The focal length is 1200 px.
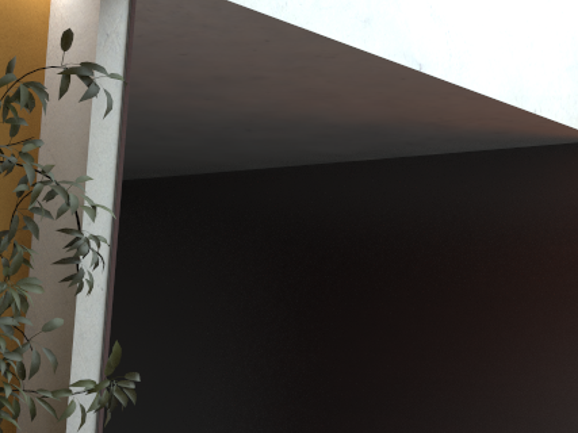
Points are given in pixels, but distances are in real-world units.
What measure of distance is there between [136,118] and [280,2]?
2040 mm

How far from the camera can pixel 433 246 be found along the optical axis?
6641mm

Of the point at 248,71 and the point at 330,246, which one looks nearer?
the point at 248,71

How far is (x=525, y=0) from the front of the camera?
18.2 feet

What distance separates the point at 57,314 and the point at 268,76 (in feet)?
6.12

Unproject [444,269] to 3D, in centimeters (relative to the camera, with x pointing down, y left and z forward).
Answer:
(29, -82, 657)

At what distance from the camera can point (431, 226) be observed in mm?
6671

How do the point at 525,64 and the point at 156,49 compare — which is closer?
the point at 156,49

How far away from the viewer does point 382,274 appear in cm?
684

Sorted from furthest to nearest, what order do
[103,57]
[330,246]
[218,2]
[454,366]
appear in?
[330,246]
[454,366]
[218,2]
[103,57]

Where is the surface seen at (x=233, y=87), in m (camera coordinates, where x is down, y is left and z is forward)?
(-0.57, 0.25, 5.39)

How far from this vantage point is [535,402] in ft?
20.0

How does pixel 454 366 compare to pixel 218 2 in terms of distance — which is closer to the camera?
pixel 218 2

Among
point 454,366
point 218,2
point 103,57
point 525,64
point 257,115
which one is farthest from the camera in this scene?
point 454,366

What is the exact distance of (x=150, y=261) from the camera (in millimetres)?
8105

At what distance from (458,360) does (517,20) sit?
186 cm

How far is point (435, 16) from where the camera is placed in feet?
16.5

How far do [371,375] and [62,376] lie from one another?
11.2 feet

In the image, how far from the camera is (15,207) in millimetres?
3355

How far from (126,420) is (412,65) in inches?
159

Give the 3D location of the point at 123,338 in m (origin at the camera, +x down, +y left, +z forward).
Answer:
(0.84, 1.13, 8.18)

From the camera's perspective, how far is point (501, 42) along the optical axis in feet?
17.7

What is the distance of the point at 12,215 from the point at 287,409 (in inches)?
159
